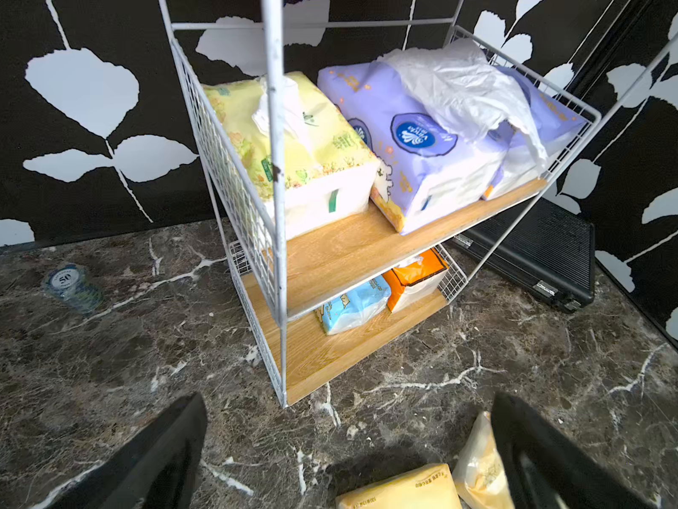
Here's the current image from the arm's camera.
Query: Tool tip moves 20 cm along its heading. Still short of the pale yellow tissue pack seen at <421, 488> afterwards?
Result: No.
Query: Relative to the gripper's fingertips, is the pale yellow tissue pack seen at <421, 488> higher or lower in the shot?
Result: Lower.
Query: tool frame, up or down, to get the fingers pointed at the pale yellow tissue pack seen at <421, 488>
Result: Down.
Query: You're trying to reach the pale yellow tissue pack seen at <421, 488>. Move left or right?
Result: right
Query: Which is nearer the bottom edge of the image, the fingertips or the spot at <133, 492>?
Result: The spot at <133, 492>.
